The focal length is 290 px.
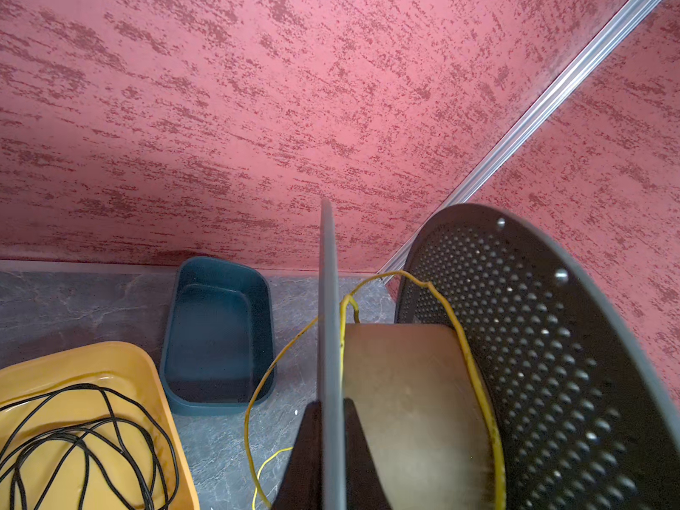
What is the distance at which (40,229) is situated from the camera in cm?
39.4

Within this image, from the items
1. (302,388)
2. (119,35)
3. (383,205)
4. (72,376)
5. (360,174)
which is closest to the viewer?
(119,35)

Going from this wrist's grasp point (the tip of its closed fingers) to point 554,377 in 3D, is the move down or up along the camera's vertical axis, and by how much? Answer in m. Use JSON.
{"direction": "up", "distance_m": 0.018}

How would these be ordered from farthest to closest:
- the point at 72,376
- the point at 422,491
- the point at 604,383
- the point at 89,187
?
the point at 89,187 → the point at 72,376 → the point at 422,491 → the point at 604,383

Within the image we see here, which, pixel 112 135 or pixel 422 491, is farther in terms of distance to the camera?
pixel 112 135

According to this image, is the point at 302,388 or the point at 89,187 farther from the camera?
the point at 302,388

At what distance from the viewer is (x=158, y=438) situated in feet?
1.137

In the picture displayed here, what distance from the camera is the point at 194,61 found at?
1.068ft

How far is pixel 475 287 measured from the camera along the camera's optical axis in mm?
121

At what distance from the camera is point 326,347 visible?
0.264 feet

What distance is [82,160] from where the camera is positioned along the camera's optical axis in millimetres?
351

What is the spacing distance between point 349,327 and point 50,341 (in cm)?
45.7

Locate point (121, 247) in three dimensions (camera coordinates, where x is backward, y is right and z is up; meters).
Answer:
(-0.473, -0.373, 0.012)

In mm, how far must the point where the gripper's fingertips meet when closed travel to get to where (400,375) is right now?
33

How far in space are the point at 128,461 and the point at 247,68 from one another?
1.514 ft

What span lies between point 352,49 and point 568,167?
57.3 centimetres

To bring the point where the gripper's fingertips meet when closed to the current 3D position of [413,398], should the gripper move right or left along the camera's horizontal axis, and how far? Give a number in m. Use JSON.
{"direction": "right", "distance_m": 0.032}

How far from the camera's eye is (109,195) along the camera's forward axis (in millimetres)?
398

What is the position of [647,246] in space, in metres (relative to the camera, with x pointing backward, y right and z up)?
(-0.576, 0.591, 0.015)

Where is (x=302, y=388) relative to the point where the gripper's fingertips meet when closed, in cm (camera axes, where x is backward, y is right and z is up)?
(-44.0, -6.7, -18.3)

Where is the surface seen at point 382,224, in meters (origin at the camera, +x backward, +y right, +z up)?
(-0.774, 0.112, 0.077)

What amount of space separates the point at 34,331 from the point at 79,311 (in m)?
0.051

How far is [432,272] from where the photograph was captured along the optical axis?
0.162 m

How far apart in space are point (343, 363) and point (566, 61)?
834 millimetres

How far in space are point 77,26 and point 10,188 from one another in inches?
8.50

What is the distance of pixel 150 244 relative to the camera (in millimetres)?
495

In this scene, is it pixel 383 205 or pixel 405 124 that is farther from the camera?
pixel 383 205
